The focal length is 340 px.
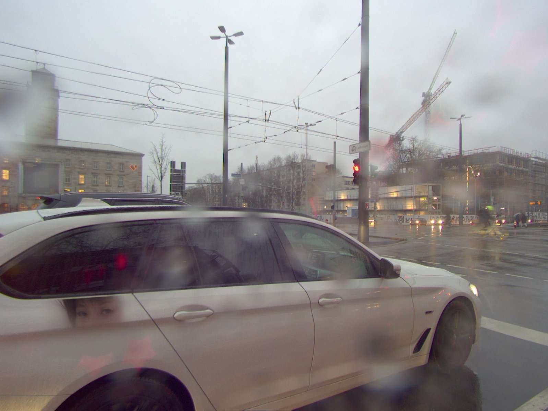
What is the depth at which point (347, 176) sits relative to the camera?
1516cm

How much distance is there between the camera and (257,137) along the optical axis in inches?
912

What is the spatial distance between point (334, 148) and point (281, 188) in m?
38.3

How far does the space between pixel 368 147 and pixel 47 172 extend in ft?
156

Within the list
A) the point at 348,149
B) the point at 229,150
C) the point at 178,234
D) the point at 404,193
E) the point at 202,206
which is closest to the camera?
the point at 178,234

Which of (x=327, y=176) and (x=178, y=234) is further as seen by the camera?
(x=327, y=176)

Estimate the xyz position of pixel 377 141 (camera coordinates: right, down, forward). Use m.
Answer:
(4.37, -2.60, 14.43)

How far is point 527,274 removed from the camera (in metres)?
7.93

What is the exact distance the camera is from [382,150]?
1464 cm

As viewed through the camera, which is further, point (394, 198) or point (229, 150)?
point (394, 198)

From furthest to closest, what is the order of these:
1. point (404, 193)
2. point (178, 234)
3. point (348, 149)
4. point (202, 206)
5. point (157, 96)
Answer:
point (404, 193) → point (348, 149) → point (202, 206) → point (178, 234) → point (157, 96)

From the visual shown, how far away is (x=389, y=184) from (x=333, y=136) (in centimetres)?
7053

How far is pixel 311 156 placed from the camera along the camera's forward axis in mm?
15402

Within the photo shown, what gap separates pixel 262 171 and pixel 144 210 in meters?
21.6

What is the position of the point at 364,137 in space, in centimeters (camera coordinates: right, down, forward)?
(385, -280, 1460)

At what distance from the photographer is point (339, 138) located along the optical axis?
15.1 m

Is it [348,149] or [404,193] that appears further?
[404,193]

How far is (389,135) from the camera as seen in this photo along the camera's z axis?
568 inches

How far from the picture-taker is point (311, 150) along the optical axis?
15411mm

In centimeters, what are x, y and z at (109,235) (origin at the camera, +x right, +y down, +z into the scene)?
(-95, 16, 190)

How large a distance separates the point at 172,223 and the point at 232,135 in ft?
71.2

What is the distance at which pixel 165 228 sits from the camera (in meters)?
2.10

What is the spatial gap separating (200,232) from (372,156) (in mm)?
13588
